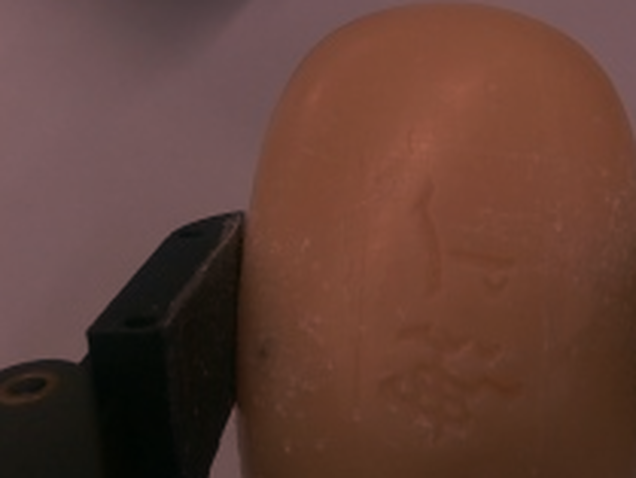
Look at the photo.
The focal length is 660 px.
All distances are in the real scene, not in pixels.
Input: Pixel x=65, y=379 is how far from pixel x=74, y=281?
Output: 14 cm.
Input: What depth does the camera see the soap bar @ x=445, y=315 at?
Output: 7 cm.
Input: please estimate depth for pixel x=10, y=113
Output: 22 cm.
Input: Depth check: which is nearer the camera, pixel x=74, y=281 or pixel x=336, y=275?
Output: Pixel x=336, y=275.
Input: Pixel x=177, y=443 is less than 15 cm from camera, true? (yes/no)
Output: Yes.
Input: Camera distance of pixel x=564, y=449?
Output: 7 cm.
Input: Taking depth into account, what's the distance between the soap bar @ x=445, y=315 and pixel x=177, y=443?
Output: 3 cm.
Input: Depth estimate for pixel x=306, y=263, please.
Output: 8 cm.
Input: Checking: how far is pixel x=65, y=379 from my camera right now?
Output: 8 cm.
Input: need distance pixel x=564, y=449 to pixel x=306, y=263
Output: 4 cm.
